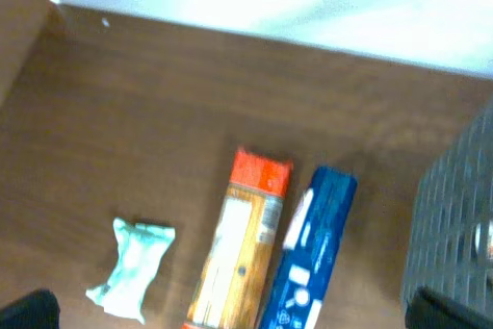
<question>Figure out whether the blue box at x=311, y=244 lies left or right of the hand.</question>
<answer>right</answer>
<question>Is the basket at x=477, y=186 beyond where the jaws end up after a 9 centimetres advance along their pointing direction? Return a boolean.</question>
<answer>true</answer>
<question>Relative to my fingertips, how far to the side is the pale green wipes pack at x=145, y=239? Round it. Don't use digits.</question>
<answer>left: thirteen centimetres</answer>
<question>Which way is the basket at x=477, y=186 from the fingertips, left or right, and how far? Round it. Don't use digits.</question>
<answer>right: eighteen centimetres</answer>
